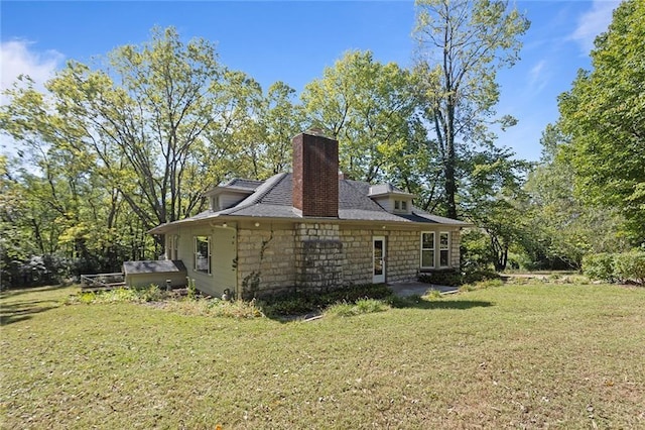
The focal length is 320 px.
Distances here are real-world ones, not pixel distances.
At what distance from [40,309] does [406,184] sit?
20.9 metres

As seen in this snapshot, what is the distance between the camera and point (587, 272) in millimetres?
13586

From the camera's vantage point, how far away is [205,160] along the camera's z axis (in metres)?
22.6

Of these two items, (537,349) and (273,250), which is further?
(273,250)

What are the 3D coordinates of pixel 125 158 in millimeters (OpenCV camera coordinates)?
(-13907, -3948, 22312)

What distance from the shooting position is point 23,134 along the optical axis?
62.3ft

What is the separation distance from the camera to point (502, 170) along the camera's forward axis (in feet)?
70.5

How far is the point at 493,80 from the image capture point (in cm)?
2227

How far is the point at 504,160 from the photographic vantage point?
2166 cm

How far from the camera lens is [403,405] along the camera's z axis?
12.6 ft

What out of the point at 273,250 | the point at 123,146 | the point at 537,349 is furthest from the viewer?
the point at 123,146

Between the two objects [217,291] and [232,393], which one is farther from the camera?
[217,291]

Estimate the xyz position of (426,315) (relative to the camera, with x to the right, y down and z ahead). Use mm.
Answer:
(2638, 2536, 7996)

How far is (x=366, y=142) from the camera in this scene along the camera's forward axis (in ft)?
76.2

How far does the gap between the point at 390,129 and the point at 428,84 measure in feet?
14.5

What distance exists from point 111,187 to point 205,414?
21.0 metres

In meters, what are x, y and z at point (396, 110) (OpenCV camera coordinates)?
(5.63, -7.93, 24.03)

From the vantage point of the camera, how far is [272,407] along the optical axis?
3807mm

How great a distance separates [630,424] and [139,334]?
8028mm

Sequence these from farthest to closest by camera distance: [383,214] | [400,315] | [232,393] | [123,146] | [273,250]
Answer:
[123,146], [383,214], [273,250], [400,315], [232,393]

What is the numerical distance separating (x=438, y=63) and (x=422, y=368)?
24243mm

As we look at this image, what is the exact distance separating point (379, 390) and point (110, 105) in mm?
21452
